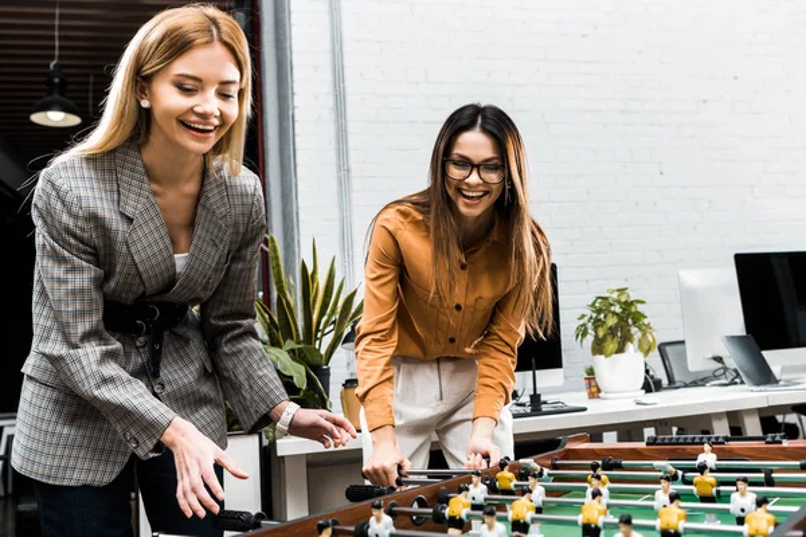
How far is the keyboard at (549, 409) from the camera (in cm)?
288.5
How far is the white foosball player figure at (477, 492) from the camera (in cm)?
127.2
